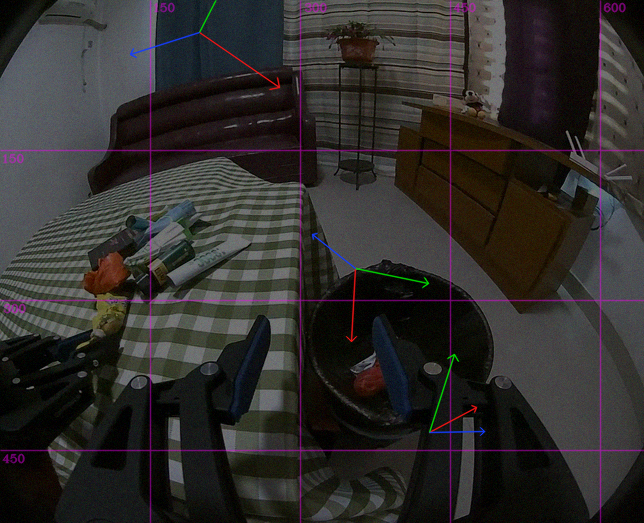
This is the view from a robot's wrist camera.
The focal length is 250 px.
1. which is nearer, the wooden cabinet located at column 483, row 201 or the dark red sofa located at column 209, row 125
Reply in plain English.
The wooden cabinet, I think.
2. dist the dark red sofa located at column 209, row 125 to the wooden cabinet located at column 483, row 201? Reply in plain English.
Straight line: 208.7 centimetres.
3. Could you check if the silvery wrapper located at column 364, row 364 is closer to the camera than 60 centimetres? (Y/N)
Y
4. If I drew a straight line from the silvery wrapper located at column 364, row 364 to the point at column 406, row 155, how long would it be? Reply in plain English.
My estimate is 158.5 centimetres.
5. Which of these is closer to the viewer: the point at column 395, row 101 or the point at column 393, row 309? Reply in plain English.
The nearer one is the point at column 393, row 309.
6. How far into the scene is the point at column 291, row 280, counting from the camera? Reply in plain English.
About 21.0 centimetres from the camera.
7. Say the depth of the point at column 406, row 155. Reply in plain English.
That's 154.0 centimetres.
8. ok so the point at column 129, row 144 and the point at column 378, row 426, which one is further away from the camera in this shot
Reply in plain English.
The point at column 129, row 144 is more distant.
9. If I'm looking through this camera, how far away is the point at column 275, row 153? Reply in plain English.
It's roughly 160.7 centimetres from the lens.
